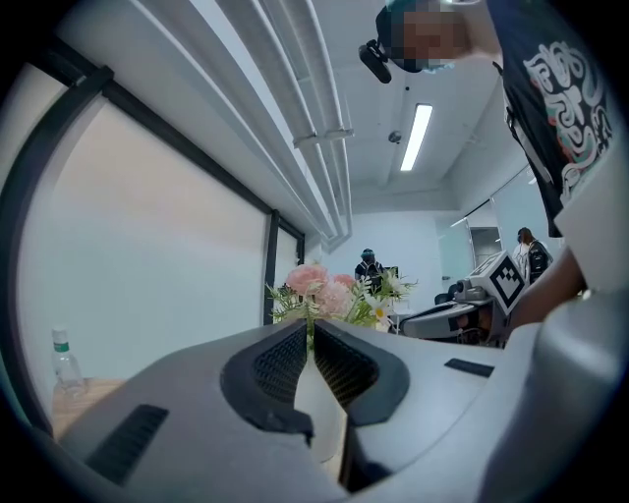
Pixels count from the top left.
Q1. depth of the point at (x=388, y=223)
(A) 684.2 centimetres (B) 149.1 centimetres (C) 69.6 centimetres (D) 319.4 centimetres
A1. D

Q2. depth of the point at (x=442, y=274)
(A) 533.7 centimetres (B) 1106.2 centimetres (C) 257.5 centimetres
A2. C

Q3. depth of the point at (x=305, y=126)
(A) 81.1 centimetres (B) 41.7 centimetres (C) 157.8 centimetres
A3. A

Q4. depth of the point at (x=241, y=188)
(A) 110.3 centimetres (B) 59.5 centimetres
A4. A

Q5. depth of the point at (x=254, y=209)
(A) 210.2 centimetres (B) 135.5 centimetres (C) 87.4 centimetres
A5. B

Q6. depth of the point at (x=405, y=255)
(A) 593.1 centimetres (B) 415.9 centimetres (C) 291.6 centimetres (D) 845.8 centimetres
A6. C

